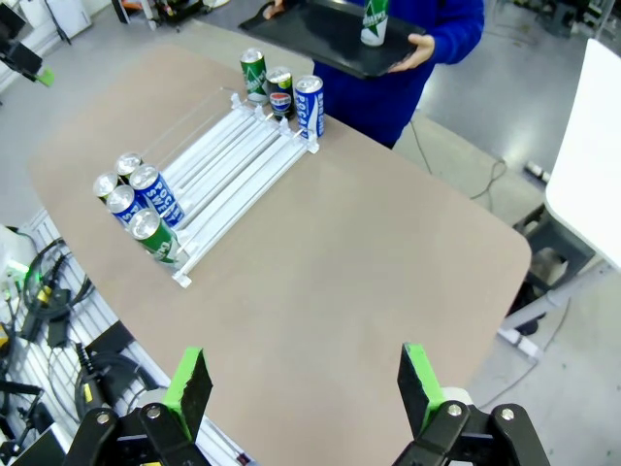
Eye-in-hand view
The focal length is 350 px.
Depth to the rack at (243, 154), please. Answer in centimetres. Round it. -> around 70 cm
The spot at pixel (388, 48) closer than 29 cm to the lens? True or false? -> false
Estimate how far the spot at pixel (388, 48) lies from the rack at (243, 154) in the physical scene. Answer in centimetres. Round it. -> around 36 cm
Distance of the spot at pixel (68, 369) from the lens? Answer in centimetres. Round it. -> around 67 cm
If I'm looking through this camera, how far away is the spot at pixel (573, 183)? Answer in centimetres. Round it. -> around 67 cm
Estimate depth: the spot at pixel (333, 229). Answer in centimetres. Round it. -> around 62 cm
